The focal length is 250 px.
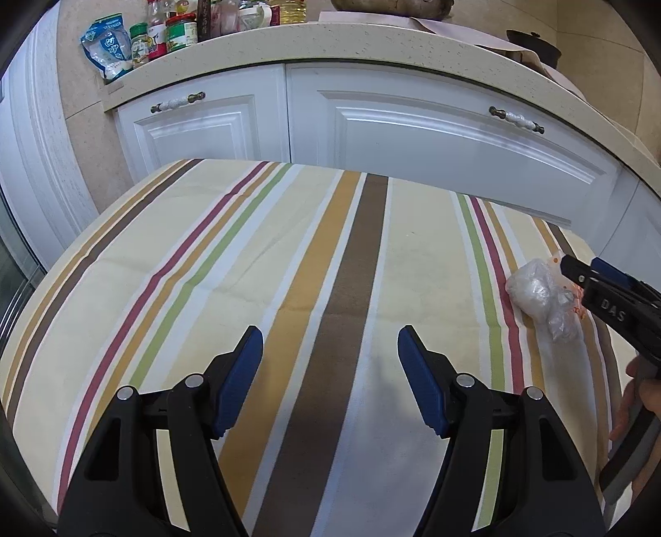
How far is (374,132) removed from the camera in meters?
0.377

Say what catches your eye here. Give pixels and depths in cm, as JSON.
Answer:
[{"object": "white cabinet doors", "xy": [413, 128], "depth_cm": 36.1}]

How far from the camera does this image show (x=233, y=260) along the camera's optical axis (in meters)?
0.215

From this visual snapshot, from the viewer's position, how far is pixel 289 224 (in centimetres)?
25.0

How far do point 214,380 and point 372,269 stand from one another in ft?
0.517

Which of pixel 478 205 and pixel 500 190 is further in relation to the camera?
pixel 500 190

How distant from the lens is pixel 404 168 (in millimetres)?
418

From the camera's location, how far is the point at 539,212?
43.0cm

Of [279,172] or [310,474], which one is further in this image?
[279,172]

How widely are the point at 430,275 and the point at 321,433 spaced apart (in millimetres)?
150

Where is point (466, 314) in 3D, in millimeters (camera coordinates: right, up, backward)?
(105, -37, -178)

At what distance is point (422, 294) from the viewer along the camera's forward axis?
19.2cm

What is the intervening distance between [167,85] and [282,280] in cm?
43.4

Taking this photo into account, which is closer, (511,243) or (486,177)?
(511,243)

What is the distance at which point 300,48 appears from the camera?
265 millimetres

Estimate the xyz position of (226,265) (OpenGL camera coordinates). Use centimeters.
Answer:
(-9.2, 0.2, -21.0)

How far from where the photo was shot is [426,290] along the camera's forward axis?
19.5 cm

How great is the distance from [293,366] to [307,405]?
2.7 cm
